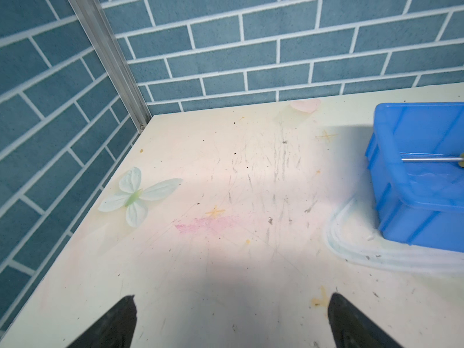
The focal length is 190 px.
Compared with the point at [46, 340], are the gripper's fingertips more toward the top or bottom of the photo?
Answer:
Top.
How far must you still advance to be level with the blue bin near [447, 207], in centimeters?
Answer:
4.9 centimeters.
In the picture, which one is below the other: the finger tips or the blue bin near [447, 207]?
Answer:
The finger tips.
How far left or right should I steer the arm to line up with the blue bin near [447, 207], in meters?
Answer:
Right 0.149 meters.
